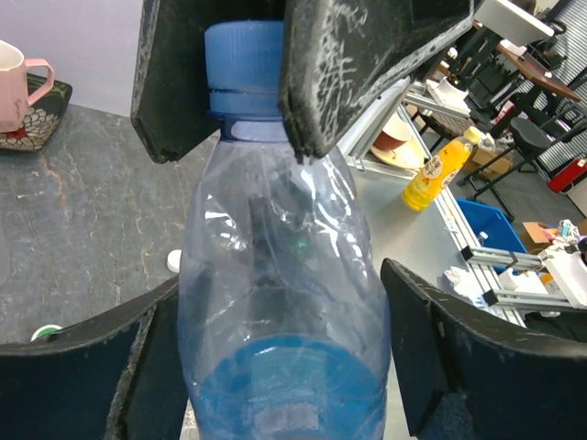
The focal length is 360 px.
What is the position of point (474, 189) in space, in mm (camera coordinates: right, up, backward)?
(1347, 244, -2738)

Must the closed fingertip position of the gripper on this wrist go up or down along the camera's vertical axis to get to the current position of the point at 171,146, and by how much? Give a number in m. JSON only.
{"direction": "up", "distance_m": 0.036}

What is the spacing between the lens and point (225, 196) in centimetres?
9.0

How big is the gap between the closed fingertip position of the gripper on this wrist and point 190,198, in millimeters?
499

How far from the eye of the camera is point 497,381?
0.061 m

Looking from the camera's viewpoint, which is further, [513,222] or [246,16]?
[513,222]

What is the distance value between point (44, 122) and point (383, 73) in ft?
2.166

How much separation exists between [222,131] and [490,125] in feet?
13.332

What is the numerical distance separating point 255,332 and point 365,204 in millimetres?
724

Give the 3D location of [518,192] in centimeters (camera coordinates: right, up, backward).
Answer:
(191.1, 24.5, -309.6)

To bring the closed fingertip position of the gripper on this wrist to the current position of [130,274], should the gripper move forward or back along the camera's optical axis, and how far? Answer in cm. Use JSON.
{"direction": "forward", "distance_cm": 33.4}

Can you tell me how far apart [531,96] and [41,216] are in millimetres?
3717

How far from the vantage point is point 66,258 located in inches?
18.18

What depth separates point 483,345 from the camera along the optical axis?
66mm

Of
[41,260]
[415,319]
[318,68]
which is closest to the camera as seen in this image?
[318,68]

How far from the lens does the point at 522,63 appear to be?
278.2 centimetres

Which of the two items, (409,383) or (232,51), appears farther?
(409,383)

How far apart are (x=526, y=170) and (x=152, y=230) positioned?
393.8cm

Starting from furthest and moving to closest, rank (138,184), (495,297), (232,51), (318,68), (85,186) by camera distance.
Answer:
(495,297) → (138,184) → (85,186) → (232,51) → (318,68)

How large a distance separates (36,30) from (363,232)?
730mm

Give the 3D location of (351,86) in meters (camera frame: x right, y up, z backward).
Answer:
(0.010, 0.026, -0.070)

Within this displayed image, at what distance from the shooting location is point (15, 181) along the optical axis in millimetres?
501

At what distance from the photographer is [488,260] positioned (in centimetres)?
81.8

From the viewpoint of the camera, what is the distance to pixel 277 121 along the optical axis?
0.285ft

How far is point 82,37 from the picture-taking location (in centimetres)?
59.9

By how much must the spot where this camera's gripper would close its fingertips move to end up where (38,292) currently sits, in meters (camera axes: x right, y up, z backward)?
(-0.309, -0.067, -0.274)
